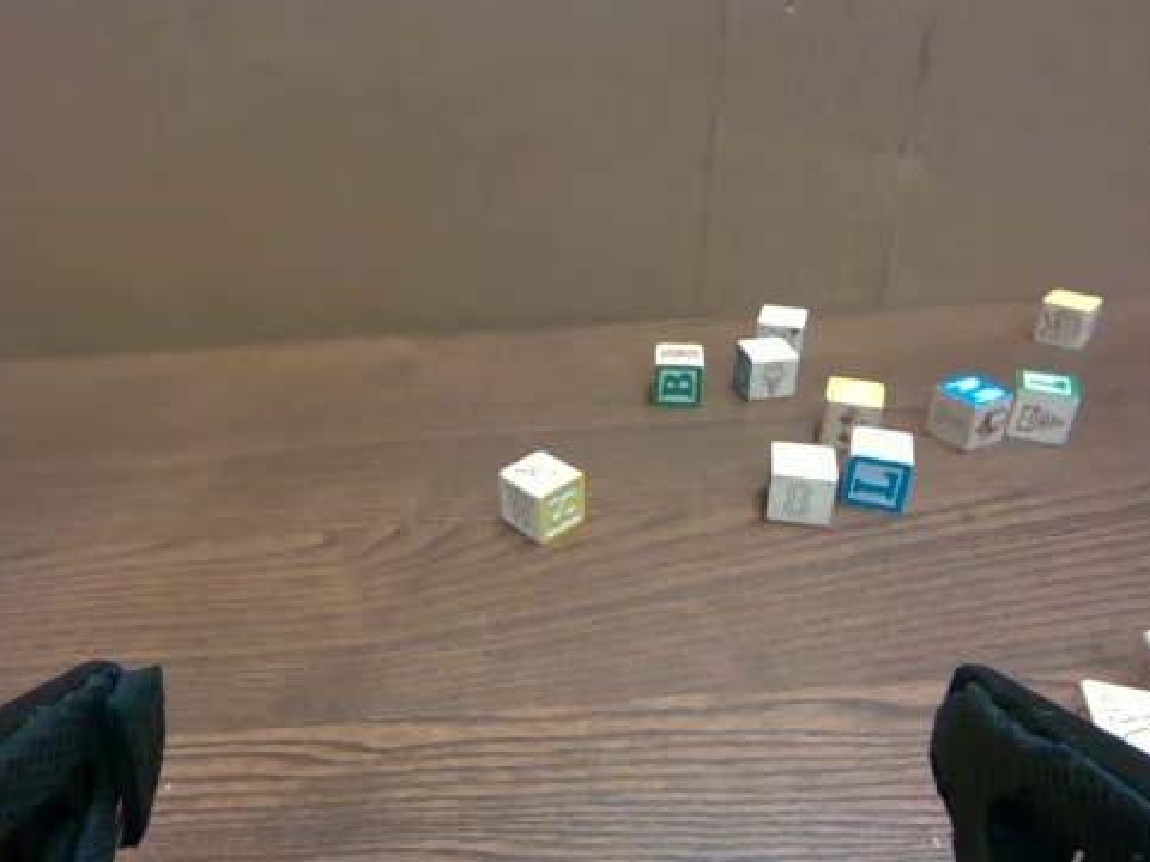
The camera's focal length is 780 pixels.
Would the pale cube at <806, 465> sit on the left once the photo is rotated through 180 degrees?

Yes

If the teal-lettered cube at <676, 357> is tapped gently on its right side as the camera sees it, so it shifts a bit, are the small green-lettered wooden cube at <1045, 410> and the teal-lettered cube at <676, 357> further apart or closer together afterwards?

Further apart

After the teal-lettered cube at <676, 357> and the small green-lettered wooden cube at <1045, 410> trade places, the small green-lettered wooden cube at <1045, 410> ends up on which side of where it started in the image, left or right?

Left

